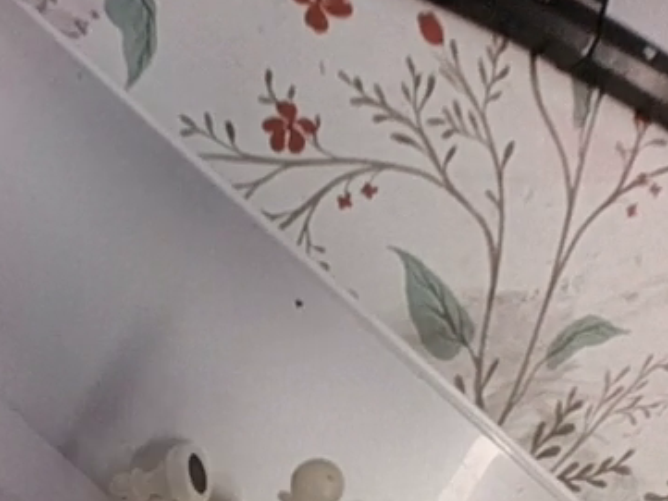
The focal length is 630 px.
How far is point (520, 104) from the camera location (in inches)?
6.33

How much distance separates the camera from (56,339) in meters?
0.144

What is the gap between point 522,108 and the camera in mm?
161

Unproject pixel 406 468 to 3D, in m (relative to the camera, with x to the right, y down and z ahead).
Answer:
(0.019, 0.056, 0.155)

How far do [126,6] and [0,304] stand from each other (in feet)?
0.273

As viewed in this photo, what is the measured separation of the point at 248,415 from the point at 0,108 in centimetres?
10.1

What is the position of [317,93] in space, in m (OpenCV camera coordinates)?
(-0.004, -0.039, 0.154)

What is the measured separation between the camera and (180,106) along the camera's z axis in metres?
0.150

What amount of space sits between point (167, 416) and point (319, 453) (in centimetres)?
3.9

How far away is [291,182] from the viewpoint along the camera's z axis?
0.153m

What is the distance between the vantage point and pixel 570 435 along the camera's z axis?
16.3cm

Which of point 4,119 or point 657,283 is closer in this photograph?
point 4,119

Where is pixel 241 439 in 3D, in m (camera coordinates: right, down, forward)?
(-0.022, 0.047, 0.150)

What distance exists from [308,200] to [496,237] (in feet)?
0.163

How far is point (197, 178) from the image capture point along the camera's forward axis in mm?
149

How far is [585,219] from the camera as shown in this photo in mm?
163

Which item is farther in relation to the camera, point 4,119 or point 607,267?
point 607,267

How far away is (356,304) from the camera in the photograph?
0.140m

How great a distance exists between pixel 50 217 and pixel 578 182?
13.8 cm

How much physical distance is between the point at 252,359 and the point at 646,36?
133 mm
